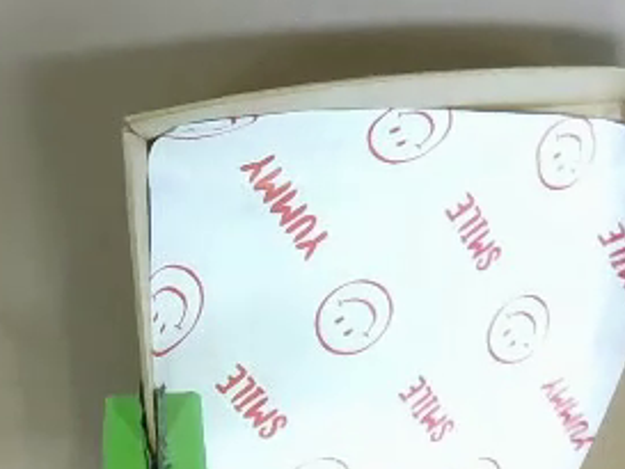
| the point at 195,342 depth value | 6.4 in. |
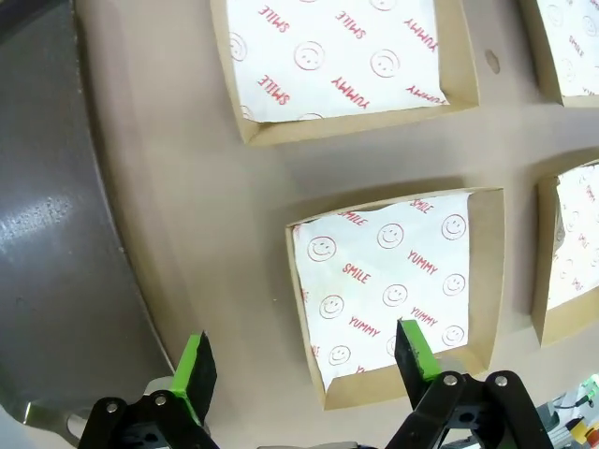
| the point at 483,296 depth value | 8.4 in. |
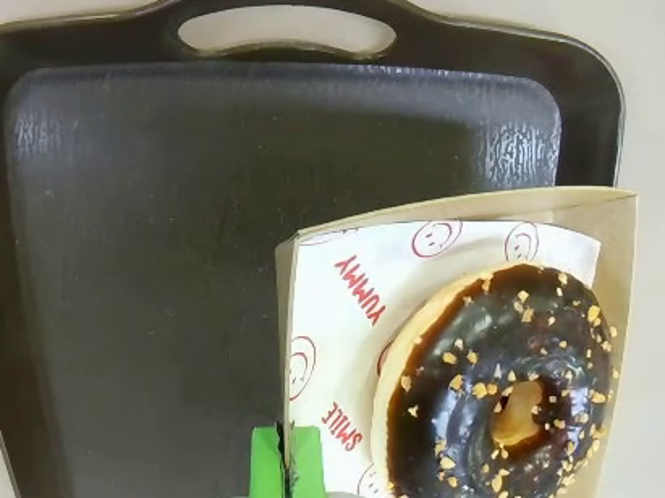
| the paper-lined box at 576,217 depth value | 6.8 in. |
